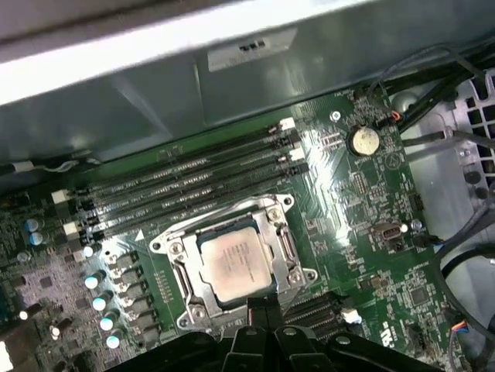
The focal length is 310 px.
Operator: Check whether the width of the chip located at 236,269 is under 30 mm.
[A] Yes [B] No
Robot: B
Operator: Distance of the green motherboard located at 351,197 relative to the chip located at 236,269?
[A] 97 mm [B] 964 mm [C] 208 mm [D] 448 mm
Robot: A
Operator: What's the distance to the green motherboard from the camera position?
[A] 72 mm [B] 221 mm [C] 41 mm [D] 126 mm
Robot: B
